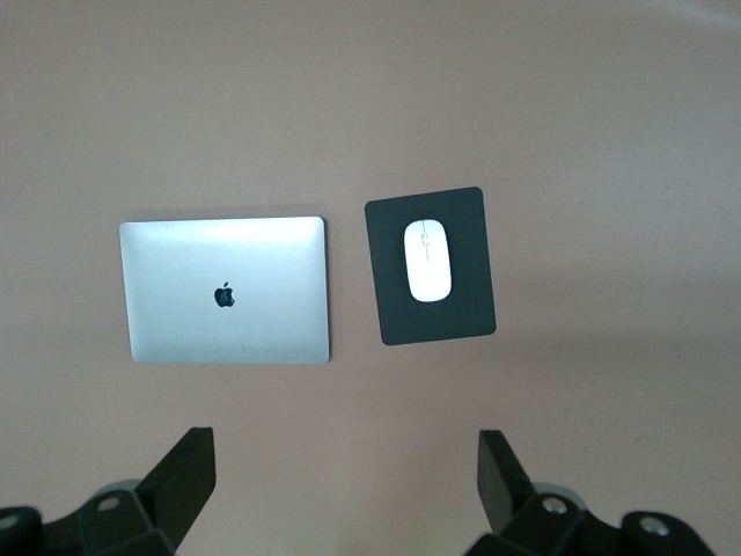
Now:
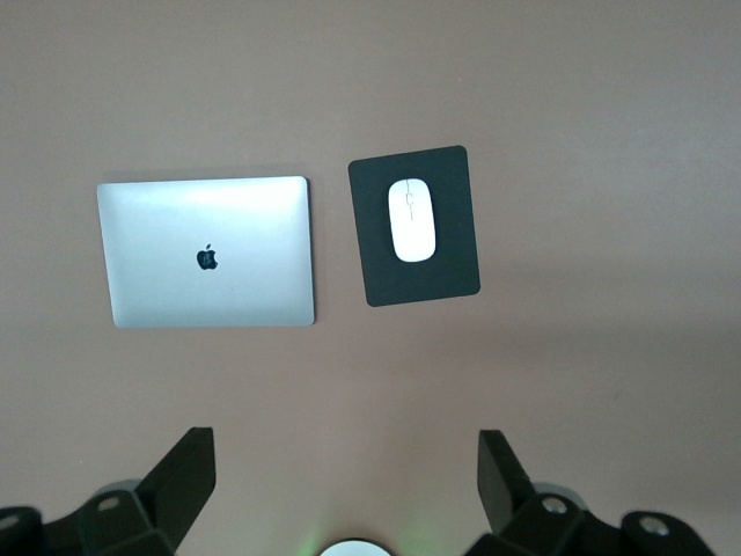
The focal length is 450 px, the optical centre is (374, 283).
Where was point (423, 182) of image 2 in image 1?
[438, 223]
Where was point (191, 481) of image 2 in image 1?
on the gripper
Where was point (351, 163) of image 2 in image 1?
[367, 204]
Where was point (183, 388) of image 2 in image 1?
[198, 423]
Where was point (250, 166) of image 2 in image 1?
[268, 206]
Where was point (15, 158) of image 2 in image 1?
[44, 197]
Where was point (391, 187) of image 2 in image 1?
[407, 227]
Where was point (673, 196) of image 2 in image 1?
[692, 238]
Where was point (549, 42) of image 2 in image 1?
[564, 86]
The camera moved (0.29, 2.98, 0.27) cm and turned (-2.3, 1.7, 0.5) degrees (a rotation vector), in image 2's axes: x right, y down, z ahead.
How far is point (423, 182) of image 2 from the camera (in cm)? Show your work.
Match in image 1: (438, 223)
Lens distortion: small
Corrected for the turn = (438, 223) rotated by (2.3, -1.7, -0.5) degrees = (424, 204)
Disparity in y = 204 - 182 = 22 px
Pixels from centre = 204 - 283 = -79 px
Depth = (focal length × move down - pixels from centre × move ahead) / disparity = (450 × 2.98 - (-79) × 0.27) / 22 = (1341 - (-21.33)) / 22 = 1362.33 / 22 = 61.9 cm
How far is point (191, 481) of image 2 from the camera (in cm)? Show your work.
Match in image 1: it moves with the camera, so can't triangulate
Depth by eye ≈ 13.3 cm
